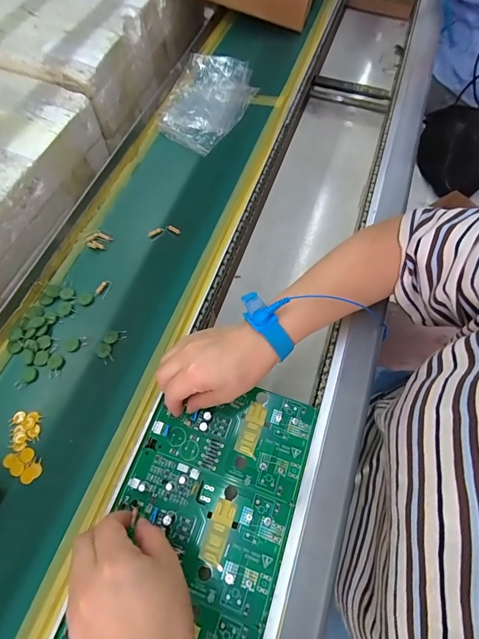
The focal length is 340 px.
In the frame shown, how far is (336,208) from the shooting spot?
0.639m

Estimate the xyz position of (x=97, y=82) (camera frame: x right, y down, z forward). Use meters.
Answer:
(-0.212, -0.354, 0.509)

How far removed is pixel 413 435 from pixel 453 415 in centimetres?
3.4

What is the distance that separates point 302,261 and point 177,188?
0.748ft

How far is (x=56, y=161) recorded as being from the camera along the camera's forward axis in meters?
0.471

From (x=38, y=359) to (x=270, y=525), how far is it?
30.2 cm

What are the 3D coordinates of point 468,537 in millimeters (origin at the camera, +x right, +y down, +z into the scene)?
(136, 129, 202)

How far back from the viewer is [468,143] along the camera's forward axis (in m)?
0.758

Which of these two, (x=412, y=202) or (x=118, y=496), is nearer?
(x=118, y=496)

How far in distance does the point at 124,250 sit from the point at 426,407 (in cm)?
37.9

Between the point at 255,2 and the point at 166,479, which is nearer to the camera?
the point at 166,479

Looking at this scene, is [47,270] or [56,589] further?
[47,270]

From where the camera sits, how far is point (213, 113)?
1.785 ft

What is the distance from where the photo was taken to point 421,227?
328mm

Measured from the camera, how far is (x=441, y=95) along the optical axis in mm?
933

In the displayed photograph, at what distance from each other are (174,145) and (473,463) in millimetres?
532

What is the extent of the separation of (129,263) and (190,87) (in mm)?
352

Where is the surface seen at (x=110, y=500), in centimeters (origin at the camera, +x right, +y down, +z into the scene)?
(-12.1, 17.0, 32.1)

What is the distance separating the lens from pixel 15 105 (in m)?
0.459

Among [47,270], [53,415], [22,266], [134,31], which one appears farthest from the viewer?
[134,31]

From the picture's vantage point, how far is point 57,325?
0.399 meters

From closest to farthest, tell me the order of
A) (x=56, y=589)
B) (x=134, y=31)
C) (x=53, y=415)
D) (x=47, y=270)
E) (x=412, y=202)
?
(x=56, y=589) → (x=53, y=415) → (x=47, y=270) → (x=134, y=31) → (x=412, y=202)

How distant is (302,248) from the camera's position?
57.6 cm
